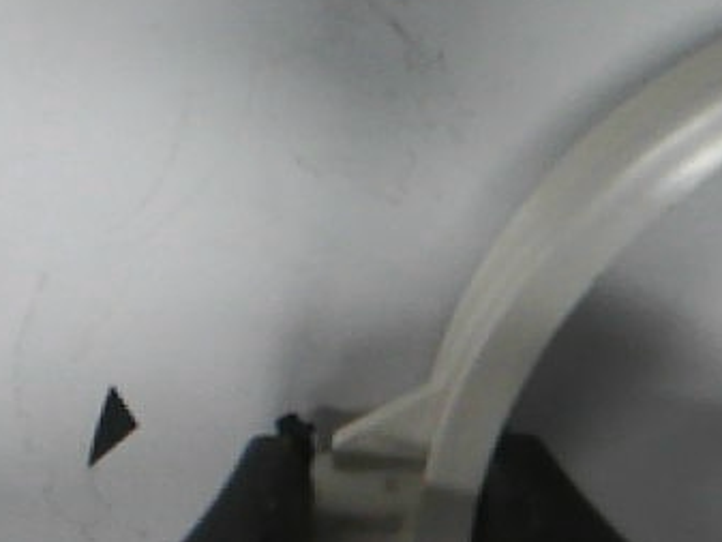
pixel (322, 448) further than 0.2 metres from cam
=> No
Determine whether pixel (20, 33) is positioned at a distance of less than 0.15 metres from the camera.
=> Yes
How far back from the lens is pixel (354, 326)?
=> Roughly 12.4 centimetres from the viewpoint.
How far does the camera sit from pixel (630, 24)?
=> Somewhere near 11.2 centimetres.
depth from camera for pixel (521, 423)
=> The depth is 12.6 centimetres.
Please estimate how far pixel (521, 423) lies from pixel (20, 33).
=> Roughly 7.2 centimetres in a straight line.
